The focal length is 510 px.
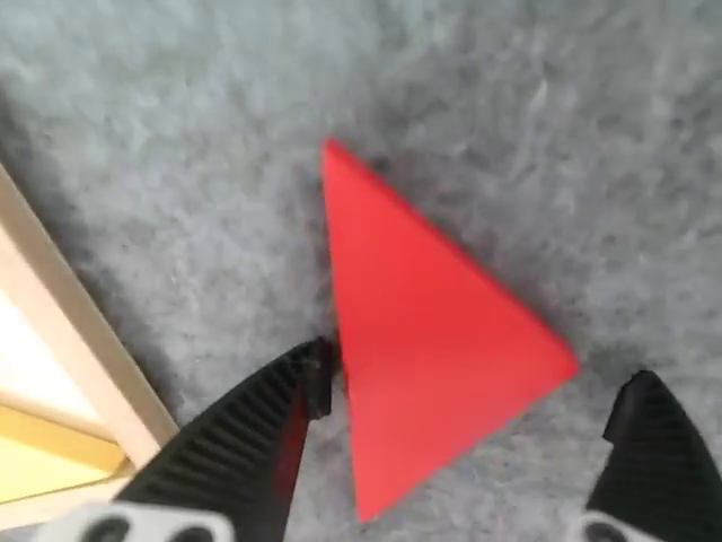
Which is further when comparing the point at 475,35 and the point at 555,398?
the point at 555,398

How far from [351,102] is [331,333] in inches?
1.99

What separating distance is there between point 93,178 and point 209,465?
6.0 centimetres

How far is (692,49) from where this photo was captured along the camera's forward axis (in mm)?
83

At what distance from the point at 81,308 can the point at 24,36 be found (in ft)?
0.173

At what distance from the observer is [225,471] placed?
3.30 inches

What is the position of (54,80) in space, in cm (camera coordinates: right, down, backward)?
(-5.4, -3.3, -9.3)

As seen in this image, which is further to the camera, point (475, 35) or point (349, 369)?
point (349, 369)

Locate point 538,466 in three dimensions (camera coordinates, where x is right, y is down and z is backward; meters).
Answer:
(0.046, 0.051, -0.130)

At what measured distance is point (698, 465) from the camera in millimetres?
84

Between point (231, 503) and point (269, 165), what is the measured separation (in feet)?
0.192

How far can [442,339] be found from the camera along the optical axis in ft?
0.352

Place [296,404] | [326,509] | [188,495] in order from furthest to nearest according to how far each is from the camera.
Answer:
[326,509]
[296,404]
[188,495]

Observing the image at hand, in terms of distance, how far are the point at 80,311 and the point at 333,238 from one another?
56 millimetres

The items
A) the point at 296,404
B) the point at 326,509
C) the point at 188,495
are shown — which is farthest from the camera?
the point at 326,509

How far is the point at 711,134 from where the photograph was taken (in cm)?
8.9

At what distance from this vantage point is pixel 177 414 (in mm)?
130

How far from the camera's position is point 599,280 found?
4.10 inches

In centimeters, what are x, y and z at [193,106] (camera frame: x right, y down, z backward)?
(-2.9, -2.9, -9.3)

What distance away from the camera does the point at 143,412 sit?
119 mm

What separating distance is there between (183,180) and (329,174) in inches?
1.19

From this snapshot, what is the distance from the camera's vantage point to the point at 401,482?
0.414 feet

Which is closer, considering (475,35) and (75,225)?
(475,35)
